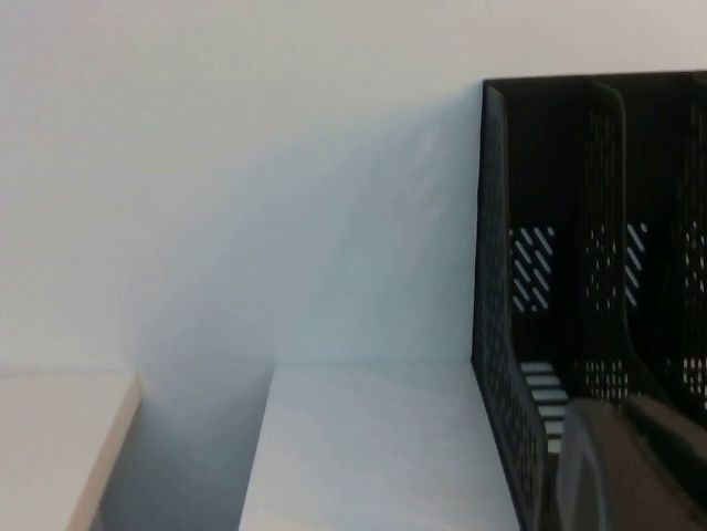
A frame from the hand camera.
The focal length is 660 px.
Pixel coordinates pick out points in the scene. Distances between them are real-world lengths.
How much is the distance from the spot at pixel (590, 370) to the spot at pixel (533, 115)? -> 212 mm.
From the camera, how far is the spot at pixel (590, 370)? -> 546 mm.
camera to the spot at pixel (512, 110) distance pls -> 540 mm.
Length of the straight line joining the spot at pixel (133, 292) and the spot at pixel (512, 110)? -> 373 mm.
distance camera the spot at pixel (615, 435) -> 94 mm.
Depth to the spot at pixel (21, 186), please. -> 576 mm.
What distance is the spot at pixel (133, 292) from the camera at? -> 622 mm.
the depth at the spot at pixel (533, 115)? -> 541 mm.
